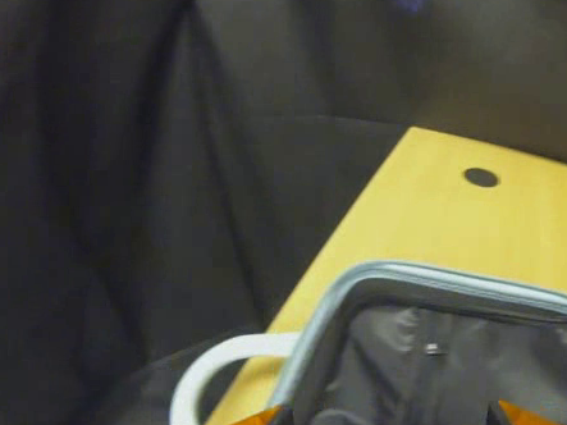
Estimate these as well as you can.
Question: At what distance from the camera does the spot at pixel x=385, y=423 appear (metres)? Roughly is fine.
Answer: 0.22 m.

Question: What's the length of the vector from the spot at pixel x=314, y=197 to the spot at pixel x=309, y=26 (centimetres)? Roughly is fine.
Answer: 37 cm.

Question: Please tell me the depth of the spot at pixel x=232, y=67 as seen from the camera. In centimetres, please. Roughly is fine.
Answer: 67 cm.

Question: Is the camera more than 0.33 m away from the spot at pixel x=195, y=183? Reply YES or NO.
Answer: YES.

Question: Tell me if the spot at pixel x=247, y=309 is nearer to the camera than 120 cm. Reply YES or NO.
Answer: YES.

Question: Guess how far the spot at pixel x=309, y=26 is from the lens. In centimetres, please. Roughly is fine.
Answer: 62 cm.

